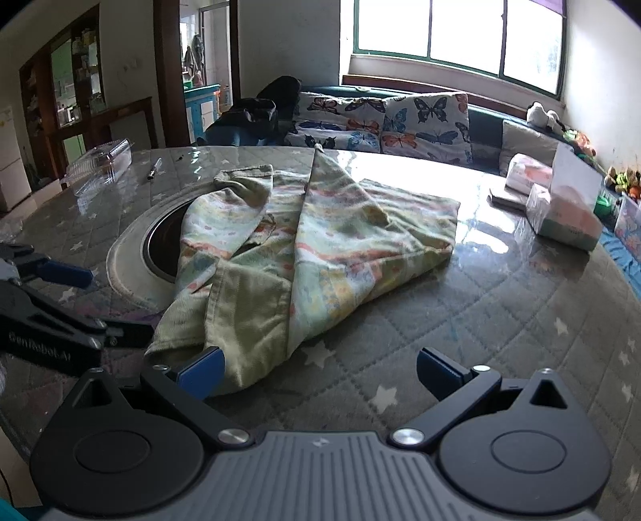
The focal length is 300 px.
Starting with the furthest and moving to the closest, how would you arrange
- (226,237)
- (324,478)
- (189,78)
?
(189,78), (226,237), (324,478)

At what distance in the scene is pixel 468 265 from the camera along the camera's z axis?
0.298 m

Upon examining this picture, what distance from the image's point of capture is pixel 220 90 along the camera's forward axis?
3227mm

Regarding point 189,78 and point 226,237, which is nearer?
point 226,237

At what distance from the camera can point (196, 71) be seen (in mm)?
3070

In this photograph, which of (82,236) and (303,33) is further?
(303,33)

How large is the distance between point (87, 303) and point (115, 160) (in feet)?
1.414

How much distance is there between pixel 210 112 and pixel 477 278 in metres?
3.822

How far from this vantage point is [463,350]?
0.213 meters

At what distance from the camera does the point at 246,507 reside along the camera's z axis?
0.118ft

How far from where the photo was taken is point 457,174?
0.525m

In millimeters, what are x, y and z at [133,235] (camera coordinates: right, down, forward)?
(-258, -59, 350)

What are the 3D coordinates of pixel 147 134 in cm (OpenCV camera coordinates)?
(-165.8, -137.3, 227.5)

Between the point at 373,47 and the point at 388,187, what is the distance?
2604 millimetres

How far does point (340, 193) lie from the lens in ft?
1.203

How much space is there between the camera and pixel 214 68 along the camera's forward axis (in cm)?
327.7

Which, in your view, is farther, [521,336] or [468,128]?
[468,128]

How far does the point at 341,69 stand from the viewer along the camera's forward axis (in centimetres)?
177.9

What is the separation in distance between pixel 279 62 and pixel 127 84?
160.1 centimetres

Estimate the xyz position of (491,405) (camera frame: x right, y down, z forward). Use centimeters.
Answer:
(5.3, 4.0, 7.5)

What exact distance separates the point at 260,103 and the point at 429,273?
62.56 inches

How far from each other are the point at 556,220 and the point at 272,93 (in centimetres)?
191.2

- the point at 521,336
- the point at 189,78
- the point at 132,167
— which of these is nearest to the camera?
the point at 521,336
